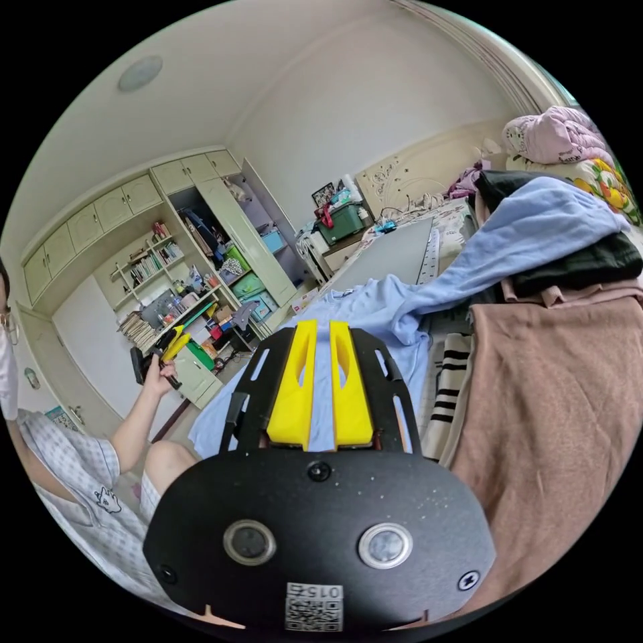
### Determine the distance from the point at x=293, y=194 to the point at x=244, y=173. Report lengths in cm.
about 86.8 cm

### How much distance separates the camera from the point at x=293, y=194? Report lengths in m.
about 2.003 m

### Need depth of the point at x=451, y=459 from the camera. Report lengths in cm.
about 14.6 cm

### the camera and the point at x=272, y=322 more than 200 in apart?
no

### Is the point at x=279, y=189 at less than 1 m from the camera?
no

